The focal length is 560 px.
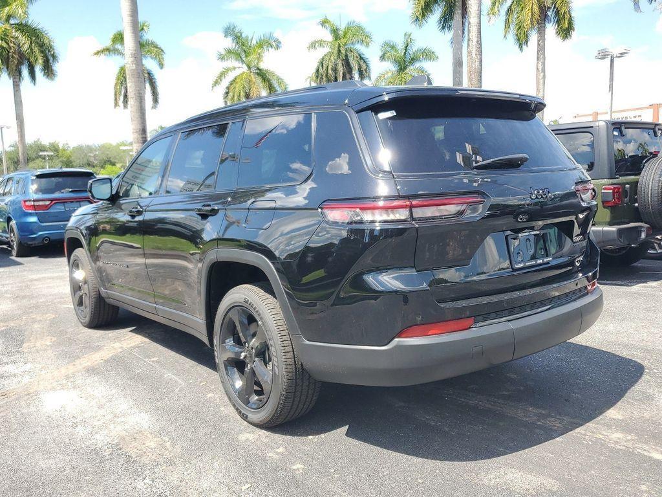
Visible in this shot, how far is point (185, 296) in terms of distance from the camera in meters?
3.84

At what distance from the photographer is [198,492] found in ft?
8.64

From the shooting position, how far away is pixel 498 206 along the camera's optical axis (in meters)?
2.73

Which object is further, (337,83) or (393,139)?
(337,83)

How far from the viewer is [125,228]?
179 inches

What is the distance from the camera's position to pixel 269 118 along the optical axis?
3354mm

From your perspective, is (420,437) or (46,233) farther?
(46,233)

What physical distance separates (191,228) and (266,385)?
117 cm

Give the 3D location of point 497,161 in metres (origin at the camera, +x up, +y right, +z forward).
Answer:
(0.44, 0.84, 2.87)

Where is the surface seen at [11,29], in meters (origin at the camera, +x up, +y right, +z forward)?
(11.16, -16.31, 28.80)

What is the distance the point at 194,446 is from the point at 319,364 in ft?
2.92

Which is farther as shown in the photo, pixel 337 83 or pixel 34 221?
pixel 34 221

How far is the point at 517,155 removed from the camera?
2.98m

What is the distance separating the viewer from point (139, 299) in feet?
14.7

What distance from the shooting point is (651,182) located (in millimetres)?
6219

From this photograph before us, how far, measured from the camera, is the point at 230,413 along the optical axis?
347 cm

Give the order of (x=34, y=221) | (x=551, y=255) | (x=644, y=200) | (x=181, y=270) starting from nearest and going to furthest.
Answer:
(x=551, y=255) → (x=181, y=270) → (x=644, y=200) → (x=34, y=221)

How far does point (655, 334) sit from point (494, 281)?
288 centimetres

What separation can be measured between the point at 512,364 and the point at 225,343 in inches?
82.5

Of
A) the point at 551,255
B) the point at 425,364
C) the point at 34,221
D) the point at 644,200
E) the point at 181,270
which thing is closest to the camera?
the point at 425,364

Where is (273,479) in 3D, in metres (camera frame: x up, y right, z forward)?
(-1.11, -0.27, 2.71)

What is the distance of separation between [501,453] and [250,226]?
5.79 ft

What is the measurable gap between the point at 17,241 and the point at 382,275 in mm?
10733
